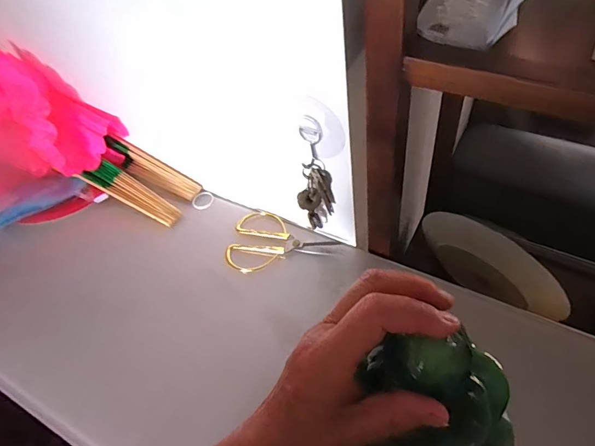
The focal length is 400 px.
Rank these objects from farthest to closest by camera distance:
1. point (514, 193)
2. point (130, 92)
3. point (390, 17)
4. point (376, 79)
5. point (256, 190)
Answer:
point (514, 193)
point (256, 190)
point (130, 92)
point (376, 79)
point (390, 17)

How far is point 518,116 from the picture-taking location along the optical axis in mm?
1224

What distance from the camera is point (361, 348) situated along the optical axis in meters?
0.194

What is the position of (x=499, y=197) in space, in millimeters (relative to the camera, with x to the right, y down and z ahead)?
(742, -94, 1388)

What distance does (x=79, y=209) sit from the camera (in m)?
0.659

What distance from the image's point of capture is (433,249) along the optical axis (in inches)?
26.95

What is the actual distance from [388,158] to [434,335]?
0.233 meters

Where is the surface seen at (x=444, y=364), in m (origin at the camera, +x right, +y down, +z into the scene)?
(0.074, 0.070, 0.193)

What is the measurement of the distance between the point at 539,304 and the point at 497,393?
383 millimetres

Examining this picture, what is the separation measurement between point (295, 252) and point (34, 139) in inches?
17.19

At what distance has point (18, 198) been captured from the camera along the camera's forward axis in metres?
0.670

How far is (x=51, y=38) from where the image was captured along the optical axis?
67.4 centimetres

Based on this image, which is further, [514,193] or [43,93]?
[514,193]

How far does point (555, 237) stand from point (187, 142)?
119.5cm

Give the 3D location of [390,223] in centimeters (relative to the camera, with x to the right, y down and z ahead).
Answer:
(11.7, 0.0, 48.2)

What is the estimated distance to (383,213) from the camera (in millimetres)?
462

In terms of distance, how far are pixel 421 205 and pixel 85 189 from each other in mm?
621

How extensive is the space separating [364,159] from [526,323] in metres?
0.281

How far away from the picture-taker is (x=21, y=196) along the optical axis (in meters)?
0.672

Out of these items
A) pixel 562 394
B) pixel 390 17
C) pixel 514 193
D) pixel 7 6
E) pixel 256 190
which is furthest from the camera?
pixel 514 193

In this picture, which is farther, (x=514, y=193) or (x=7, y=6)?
(x=514, y=193)

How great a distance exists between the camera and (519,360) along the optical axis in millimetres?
448

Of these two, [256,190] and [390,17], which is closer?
[390,17]
